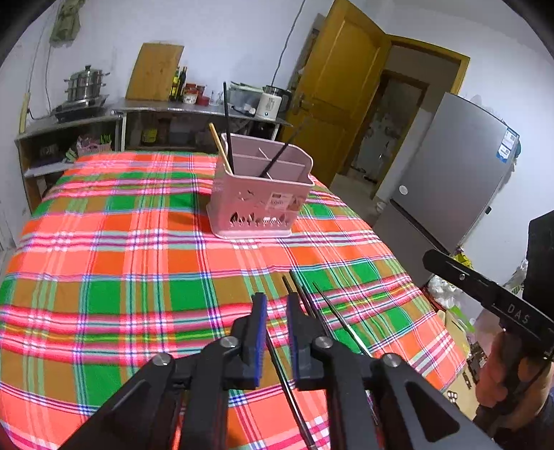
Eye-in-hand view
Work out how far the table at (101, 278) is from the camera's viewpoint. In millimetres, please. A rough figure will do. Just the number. 206
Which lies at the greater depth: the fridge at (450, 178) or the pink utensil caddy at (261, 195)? fridge
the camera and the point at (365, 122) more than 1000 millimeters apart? yes
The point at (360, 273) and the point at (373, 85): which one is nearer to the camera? point at (360, 273)
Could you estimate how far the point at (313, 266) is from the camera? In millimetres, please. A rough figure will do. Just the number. 361
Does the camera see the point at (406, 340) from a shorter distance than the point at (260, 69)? yes
